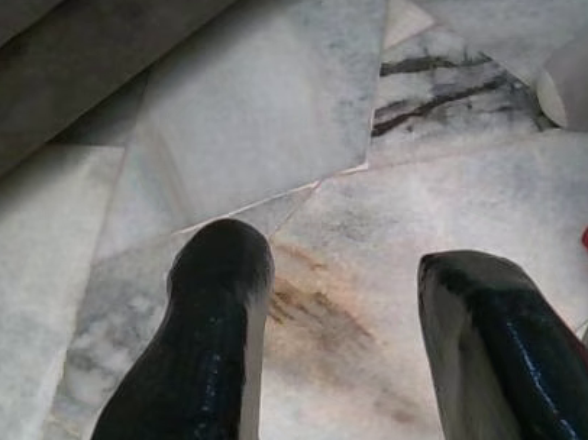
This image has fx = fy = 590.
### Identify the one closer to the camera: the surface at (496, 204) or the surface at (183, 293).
Of the surface at (496, 204) and the surface at (183, 293), nearest the camera position is the surface at (183, 293).

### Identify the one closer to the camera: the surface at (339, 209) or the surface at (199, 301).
Of the surface at (339, 209) and the surface at (199, 301), nearest the camera position is the surface at (199, 301).

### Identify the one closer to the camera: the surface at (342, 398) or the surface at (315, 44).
Of the surface at (342, 398) and the surface at (315, 44), nearest the camera position is the surface at (342, 398).

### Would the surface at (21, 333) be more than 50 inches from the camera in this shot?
No

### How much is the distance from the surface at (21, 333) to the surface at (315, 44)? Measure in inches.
The straight-line distance between the surface at (21, 333) and the surface at (315, 44) is 18 inches.

